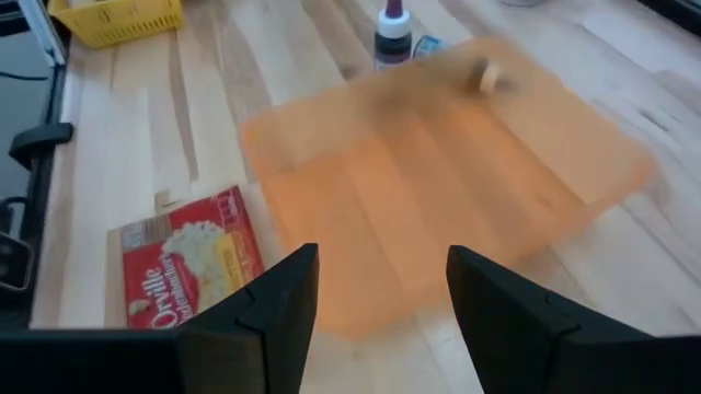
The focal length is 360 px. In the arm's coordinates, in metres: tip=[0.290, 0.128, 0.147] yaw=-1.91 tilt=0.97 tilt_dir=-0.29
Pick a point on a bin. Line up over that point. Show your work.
Bin: at (383, 296)
Where the gripper would land: (385, 362)
Error right in the picture ~ 0.002 m
Error up in the picture ~ 0.046 m
Picture right, in the arm's axes = (cos(yaw), sin(yaw)) = (cos(-1.91), sin(-1.91)) = (-0.333, -0.943)
Picture up, in the arm's axes = (-sin(yaw), cos(yaw)) = (0.943, -0.333)
Move = error right * picture right + error up * picture up = 0.002 * (-0.333, -0.943) + 0.046 * (0.943, -0.333) = (0.043, -0.017) m
Target = tip + move = (0.290, 0.128) + (0.043, -0.017) = (0.333, 0.111) m
Distance to move = sqrt(0.043**2 + (-0.017)**2) = 0.046 m
Lined up before moving (within 0.02 m)? 0.046 >= 0.02, so no
